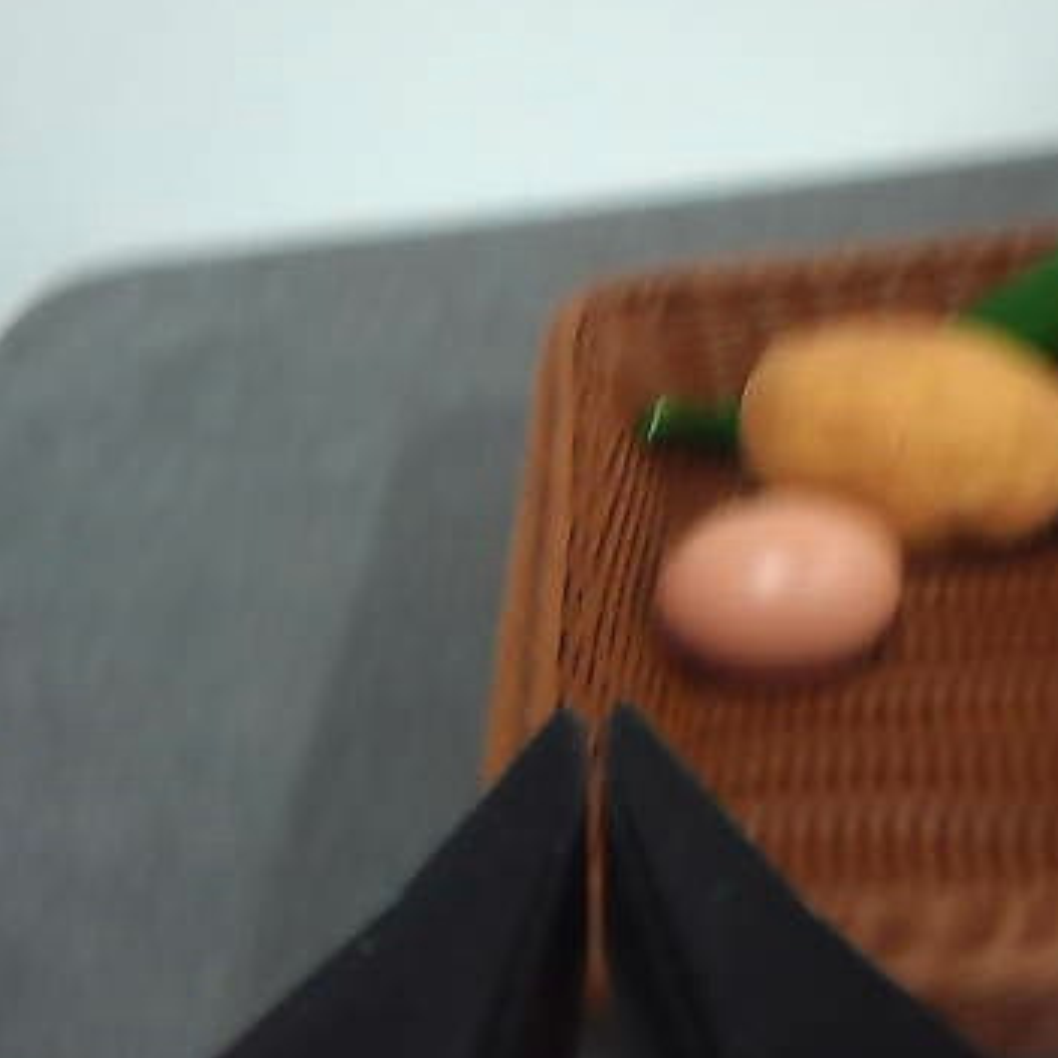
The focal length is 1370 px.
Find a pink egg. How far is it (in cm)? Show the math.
Pixel: (785, 577)
Edge pixels: (658, 584), (899, 584)
Size in pixels = 899 - 658 = 241 px
Physical size ~ 5.8 cm
Distance = focal length * physical size / size in pixels = 1370 * 5.8 / 241 = 33.0 cm
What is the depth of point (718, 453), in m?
0.431
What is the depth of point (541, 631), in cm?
28.0
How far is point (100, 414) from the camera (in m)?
0.567
